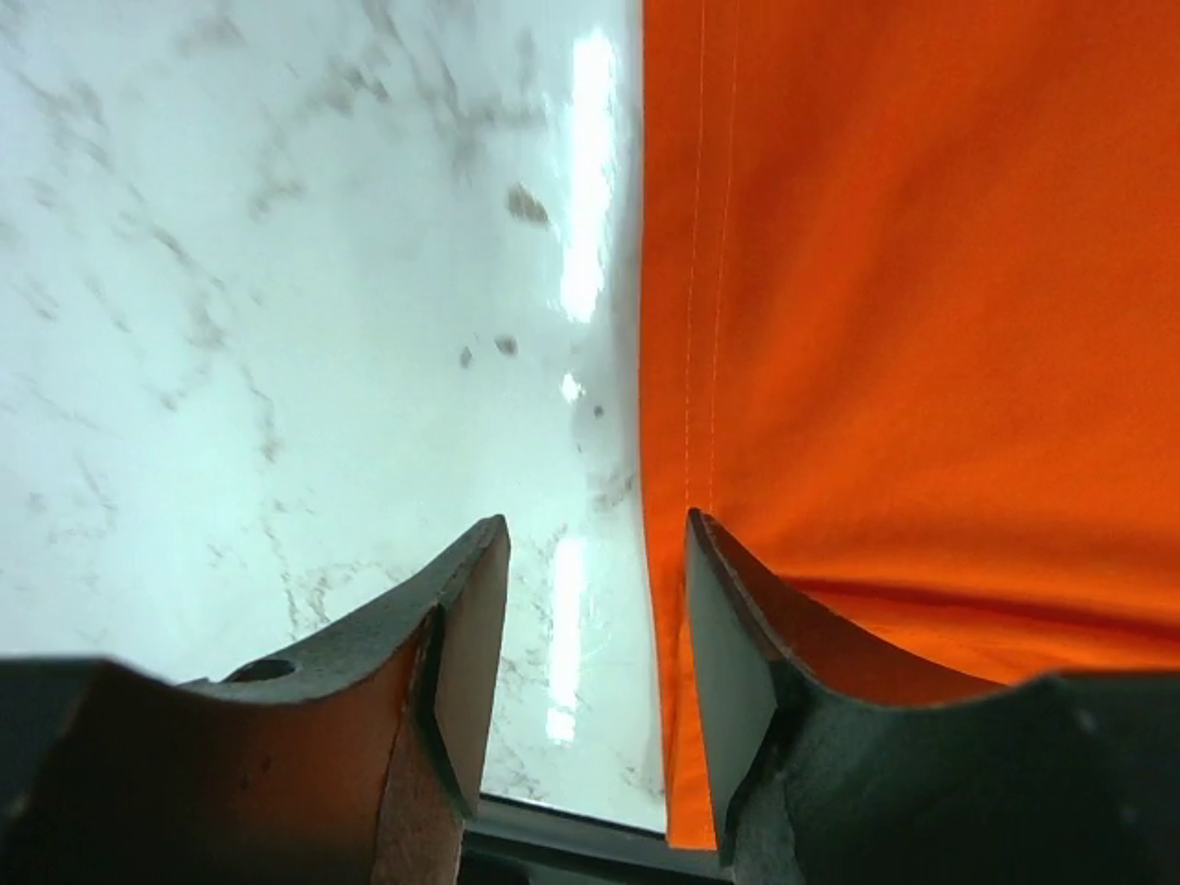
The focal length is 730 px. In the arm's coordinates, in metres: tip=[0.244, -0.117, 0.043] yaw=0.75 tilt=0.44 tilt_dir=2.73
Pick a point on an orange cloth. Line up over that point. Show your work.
Orange cloth: at (911, 358)
Where the gripper would land: (622, 447)
Gap right in the image ≈ 0.063 m
Gap up in the image ≈ 0.030 m
Image right, in the arm's axes = (cos(yaw), sin(yaw)) = (cos(0.75), sin(0.75)) = (0.732, 0.682)
Image up, in the arm's axes = (-sin(yaw), cos(yaw)) = (-0.682, 0.732)
Move = gap right · image right + gap up · image up = 0.063 · (0.732, 0.682) + 0.030 · (-0.682, 0.732) = (0.026, 0.065) m
New position = tip + move = (0.244, -0.117) + (0.026, 0.065) = (0.270, -0.052) m
Length of the move = √(0.026² + 0.065²) = 0.070 m
Lined up before moving (within 0.02 m)? 0.070 ≥ 0.02, so no
